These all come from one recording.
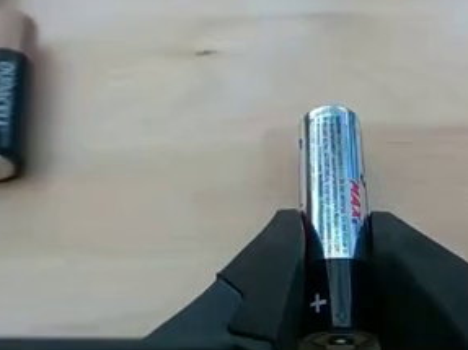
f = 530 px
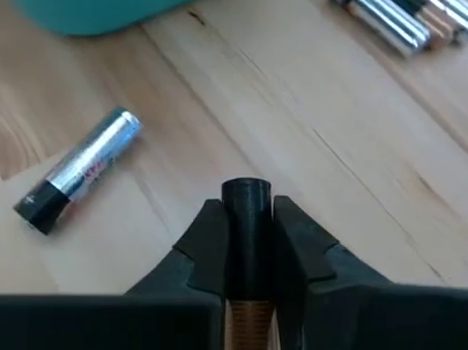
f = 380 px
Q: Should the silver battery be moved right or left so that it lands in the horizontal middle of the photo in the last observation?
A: right
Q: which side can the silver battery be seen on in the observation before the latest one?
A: right
